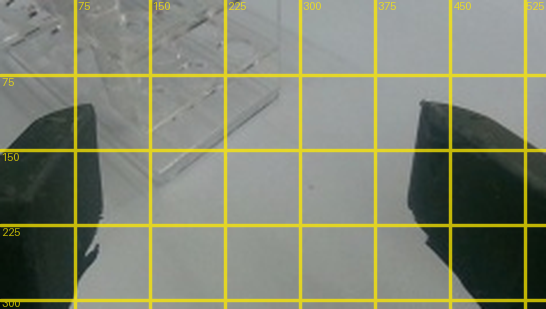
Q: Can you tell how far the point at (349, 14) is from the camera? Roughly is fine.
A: approx. 304 millimetres
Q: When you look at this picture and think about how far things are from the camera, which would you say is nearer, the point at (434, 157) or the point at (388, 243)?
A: the point at (434, 157)
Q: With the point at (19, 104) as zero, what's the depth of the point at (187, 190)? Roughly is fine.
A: approx. -36 millimetres
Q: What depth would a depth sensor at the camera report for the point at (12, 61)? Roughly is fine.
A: approx. 281 millimetres
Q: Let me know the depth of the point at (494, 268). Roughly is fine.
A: approx. 85 millimetres
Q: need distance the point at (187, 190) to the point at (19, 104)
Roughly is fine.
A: approx. 113 millimetres
